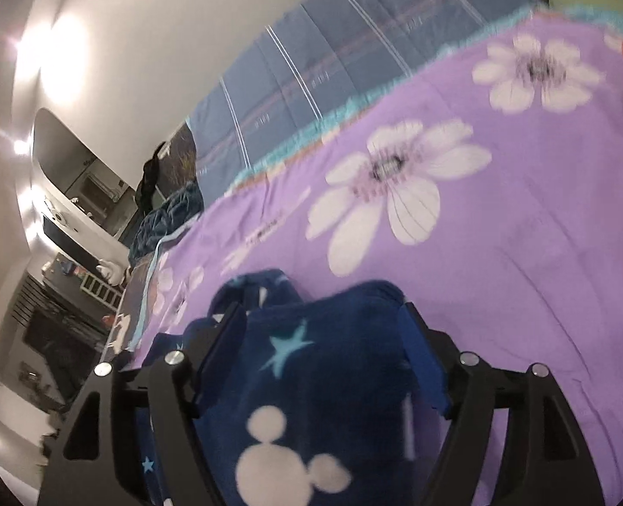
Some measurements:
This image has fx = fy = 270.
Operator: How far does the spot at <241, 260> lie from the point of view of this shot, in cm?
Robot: 44.3 cm or so.
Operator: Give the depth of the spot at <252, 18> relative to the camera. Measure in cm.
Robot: The depth is 75.5 cm.
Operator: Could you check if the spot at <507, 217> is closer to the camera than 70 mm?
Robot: no
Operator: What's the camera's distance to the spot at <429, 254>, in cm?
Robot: The depth is 18.8 cm.
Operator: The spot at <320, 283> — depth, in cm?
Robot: I'd say 26.2 cm.
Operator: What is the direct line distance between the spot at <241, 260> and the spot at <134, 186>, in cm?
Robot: They're about 181.4 cm apart.
